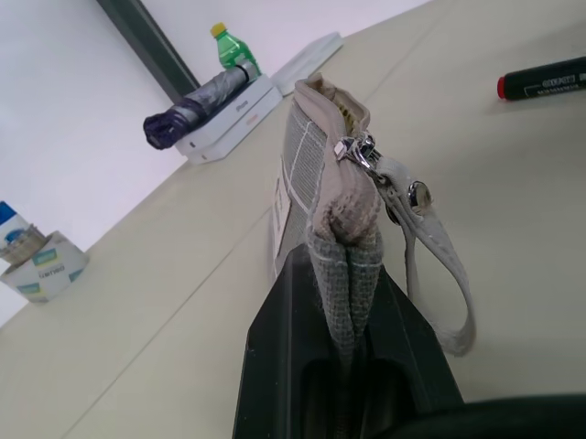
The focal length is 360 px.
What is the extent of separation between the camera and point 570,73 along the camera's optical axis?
0.225 meters

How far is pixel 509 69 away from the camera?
0.954 ft

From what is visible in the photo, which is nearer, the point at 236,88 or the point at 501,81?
the point at 501,81

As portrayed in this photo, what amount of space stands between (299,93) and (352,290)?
0.098 meters

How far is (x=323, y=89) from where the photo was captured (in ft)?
0.447

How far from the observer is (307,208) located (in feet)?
0.406

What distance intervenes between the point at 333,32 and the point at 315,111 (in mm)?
701

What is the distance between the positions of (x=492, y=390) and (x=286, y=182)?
10.8 centimetres

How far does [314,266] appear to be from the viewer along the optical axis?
65mm

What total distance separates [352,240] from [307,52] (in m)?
0.714

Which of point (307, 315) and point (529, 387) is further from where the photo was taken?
point (529, 387)

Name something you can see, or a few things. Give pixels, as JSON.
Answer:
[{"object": "grid pouch", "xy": [316, 175]}, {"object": "white label", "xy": [282, 202]}]

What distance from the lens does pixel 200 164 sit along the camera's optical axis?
1.978 feet

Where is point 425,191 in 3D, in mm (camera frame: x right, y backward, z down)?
(28, -76, -6)

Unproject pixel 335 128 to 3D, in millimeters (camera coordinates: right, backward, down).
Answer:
(12, -96, -24)

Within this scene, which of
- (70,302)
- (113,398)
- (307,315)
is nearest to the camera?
(307,315)

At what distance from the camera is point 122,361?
273mm

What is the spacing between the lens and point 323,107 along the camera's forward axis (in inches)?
4.49
